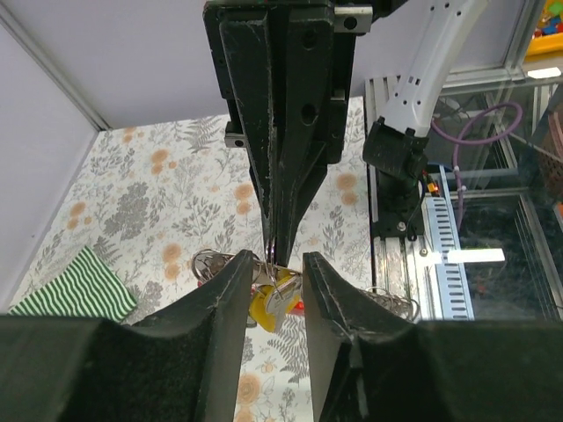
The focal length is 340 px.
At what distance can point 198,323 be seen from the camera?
70 millimetres

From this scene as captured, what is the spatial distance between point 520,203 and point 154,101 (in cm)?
84.7

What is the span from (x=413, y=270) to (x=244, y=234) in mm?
299

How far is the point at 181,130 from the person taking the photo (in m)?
0.849

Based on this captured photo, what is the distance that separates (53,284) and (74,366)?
77.3 cm

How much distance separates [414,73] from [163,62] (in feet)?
1.956

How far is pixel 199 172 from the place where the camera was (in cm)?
75.1

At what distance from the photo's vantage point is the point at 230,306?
3.53 inches

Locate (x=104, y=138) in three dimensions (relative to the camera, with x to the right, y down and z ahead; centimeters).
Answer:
(-48.2, -20.7, 91.3)

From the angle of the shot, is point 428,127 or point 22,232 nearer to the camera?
point 428,127

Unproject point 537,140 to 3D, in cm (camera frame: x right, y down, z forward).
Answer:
(45.1, -13.3, 59.8)

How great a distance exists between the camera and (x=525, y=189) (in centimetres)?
55.1

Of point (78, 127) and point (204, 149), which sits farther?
point (78, 127)

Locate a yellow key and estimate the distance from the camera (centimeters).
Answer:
(265,303), 18.6 centimeters

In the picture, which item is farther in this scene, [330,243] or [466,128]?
[466,128]

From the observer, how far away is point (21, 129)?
755mm

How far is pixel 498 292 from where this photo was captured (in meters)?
0.477

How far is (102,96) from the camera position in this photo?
35.08 inches
